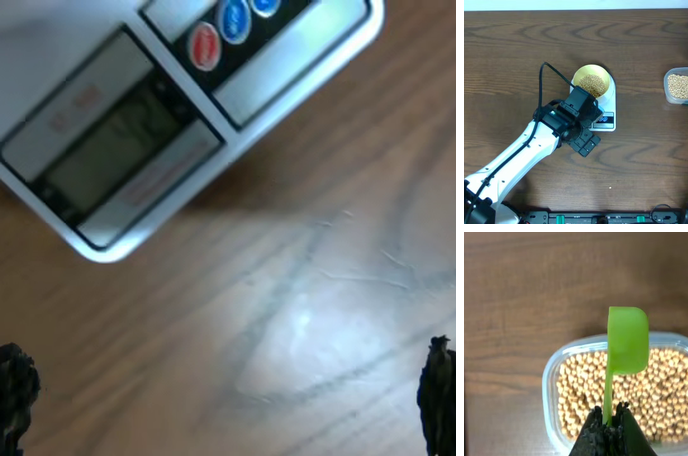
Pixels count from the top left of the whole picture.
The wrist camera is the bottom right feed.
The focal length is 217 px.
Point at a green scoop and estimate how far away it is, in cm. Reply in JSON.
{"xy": [627, 341], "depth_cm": 11.3}
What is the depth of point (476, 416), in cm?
29.9
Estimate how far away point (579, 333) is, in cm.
27.8
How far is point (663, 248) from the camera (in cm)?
26.5
